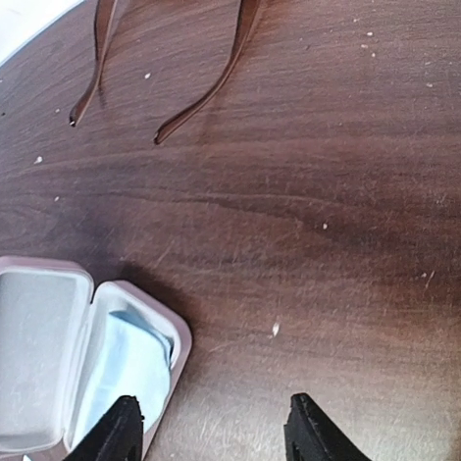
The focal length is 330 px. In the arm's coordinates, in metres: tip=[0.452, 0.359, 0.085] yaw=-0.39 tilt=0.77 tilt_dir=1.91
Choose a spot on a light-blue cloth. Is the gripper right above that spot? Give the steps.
Light-blue cloth: pixel (134, 365)
Where the gripper would land: (289, 361)
Error right in the image ≈ -0.091 m
Error up in the image ≈ -0.011 m
Image right, in the arm's axes = (cos(yaw), sin(yaw)) = (cos(-0.39), sin(-0.39)) = (0.925, -0.380)
Image up, in the arm's axes = (-sin(yaw), cos(yaw)) = (0.380, 0.925)
Move = error right × image right + error up × image up = -0.091 × (0.925, -0.380) + (-0.011) × (0.380, 0.925) = (-0.088, 0.024) m
Goal = tip + move = (0.452, 0.359) + (-0.088, 0.024) = (0.364, 0.383) m
Length of the move = √((-0.088)² + 0.024²) = 0.091 m
Lined up (within 0.02 m)? 0.091 ≥ 0.02, so no
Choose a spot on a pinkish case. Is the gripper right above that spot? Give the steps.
Pinkish case: pixel (29, 347)
Where the gripper would land: (289, 361)
Error right in the image ≈ -0.141 m
Error up in the image ≈ -0.003 m
Image right, in the arm's axes = (cos(yaw), sin(yaw)) = (cos(-0.39), sin(-0.39)) = (0.925, -0.380)
Image up, in the arm's axes = (-sin(yaw), cos(yaw)) = (0.380, 0.925)
Move = error right × image right + error up × image up = -0.141 × (0.925, -0.380) + (-0.003) × (0.380, 0.925) = (-0.132, 0.051) m
Goal = tip + move = (0.452, 0.359) + (-0.132, 0.051) = (0.320, 0.410) m
Length of the move = √((-0.132)² + 0.051²) = 0.142 m
Lined up (within 0.02 m)? 0.142 ≥ 0.02, so no
